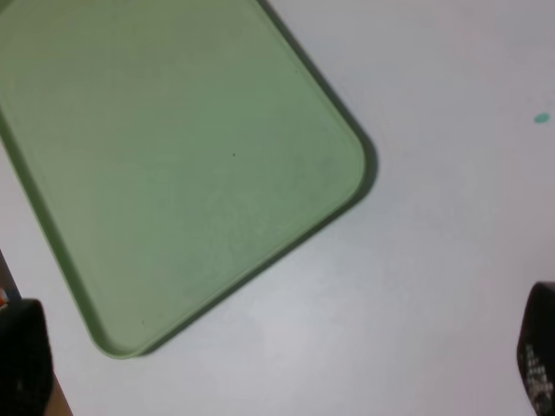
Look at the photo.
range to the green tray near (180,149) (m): 0.463
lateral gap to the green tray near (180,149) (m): 0.068 left
